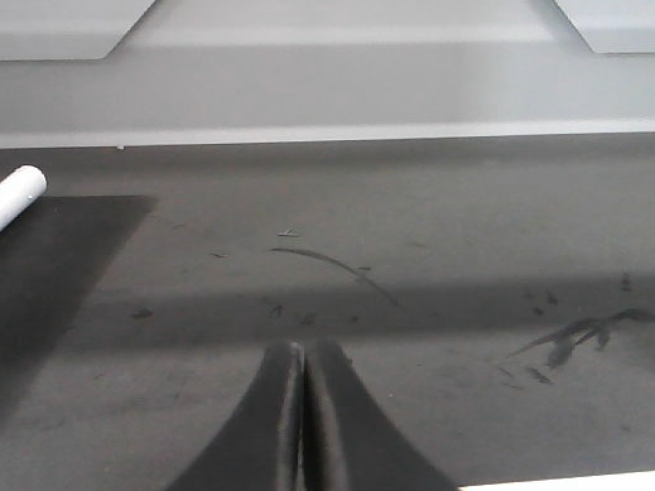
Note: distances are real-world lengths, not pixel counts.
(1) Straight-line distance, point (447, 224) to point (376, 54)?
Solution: I get 15.5 inches.
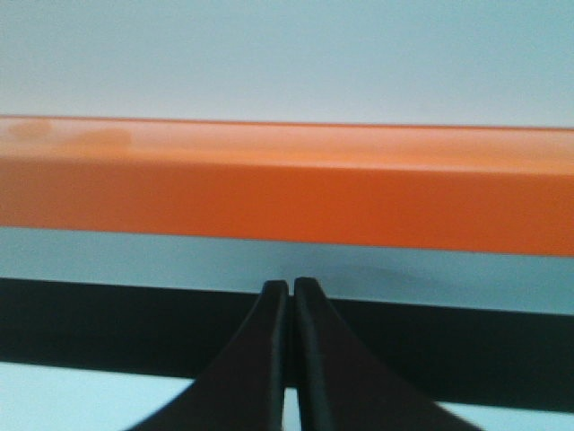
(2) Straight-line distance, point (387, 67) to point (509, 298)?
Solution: I get 3.5 inches.
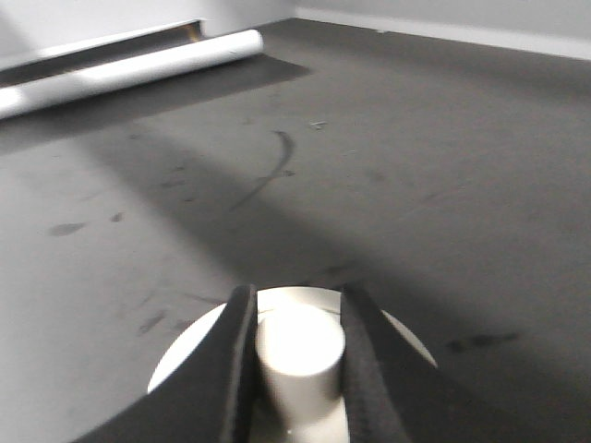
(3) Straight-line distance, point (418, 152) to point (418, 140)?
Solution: I get 1.0 inches.
